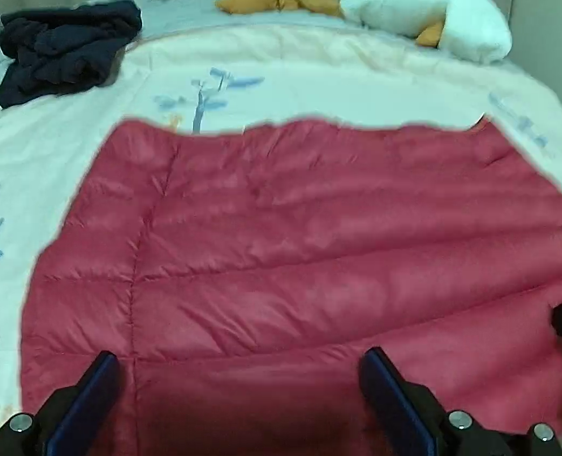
Input: I'd like the distance from the camera to the spot at (x=192, y=191).
[a] 7.1 in
[b] 3.8 in
Output: a
Input: Find the distance between the spot at (x=86, y=61) and the camera.
[a] 25.4 in
[b] 11.5 in
[c] 17.1 in
[d] 37.6 in
Output: c
Input: depth of the spot at (x=300, y=190)
[a] 6.6 in
[b] 3.2 in
Output: a
